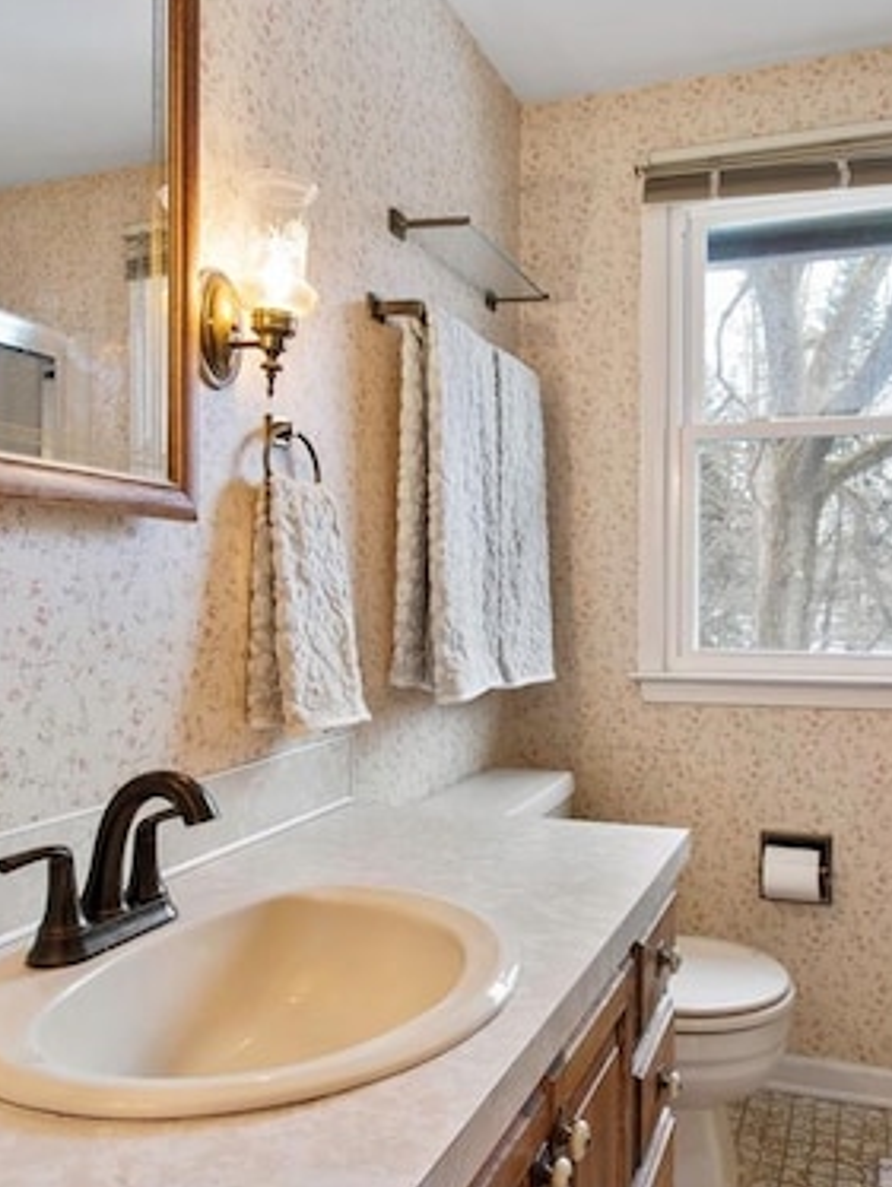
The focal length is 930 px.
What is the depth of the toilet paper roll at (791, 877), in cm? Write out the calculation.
Endpoints: (760, 874), (822, 874)
Actual size ≈ 13.9 cm
Size in the image = 822 - 760 = 62 px
Depth = focal length · actual size / size in the image = 930 · 13.9 / 62 = 208.5 cm
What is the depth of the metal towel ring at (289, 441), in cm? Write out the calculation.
Endpoints: (268, 412), (268, 478)
Actual size ≈ 9.7 cm
Size in the image = 478 - 412 = 66 px
Depth = focal length · actual size / size in the image = 930 · 9.7 / 66 = 136.7 cm
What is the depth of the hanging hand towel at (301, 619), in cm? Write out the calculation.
Endpoints: (289, 475), (310, 732)
Actual size ≈ 36.6 cm
Size in the image = √((310 - 289)² + (732 - 475)²) = 258 px
Depth = focal length · actual size / size in the image = 930 · 36.6 / 258 = 131.9 cm
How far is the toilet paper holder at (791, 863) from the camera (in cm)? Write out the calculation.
Endpoints: (757, 868), (833, 868)
Actual size ≈ 17.4 cm
Size in the image = 833 - 757 = 76 px
Depth = focal length · actual size / size in the image = 930 · 17.4 / 76 = 212.9 cm
